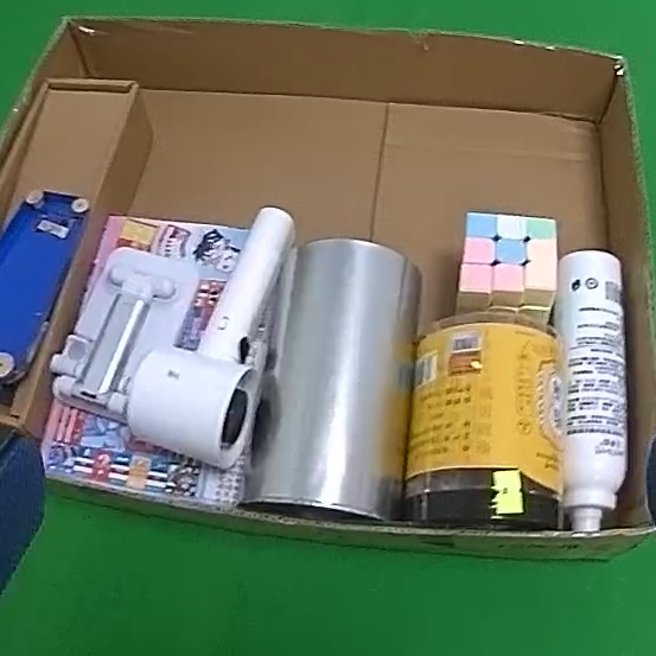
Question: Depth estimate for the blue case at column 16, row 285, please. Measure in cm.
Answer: About 45.2 centimeters.

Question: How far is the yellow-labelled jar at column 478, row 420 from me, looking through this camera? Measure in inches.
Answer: About 15.1 inches.

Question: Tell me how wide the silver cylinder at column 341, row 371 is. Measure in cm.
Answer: About 8.0 centimeters.

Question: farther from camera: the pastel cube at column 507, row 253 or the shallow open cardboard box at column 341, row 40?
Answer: The shallow open cardboard box.

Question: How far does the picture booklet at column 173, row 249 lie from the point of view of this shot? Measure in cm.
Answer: About 49.7 centimeters.

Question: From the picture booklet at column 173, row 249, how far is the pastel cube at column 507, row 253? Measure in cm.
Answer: About 22.5 centimeters.

